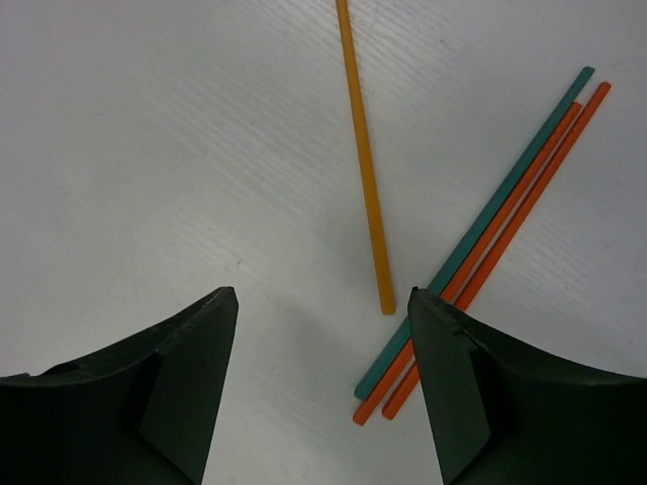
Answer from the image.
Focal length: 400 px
Input: Hand placement for shoving the orange stick located at <407, 384> away from the gripper: right or left side of it, from the camera's view?
Output: left
Input: Scrolling through this picture from its upper end, which of the orange stick located at <407, 384> or the yellow stick located at <380, 258> do you come across first?
Output: the yellow stick
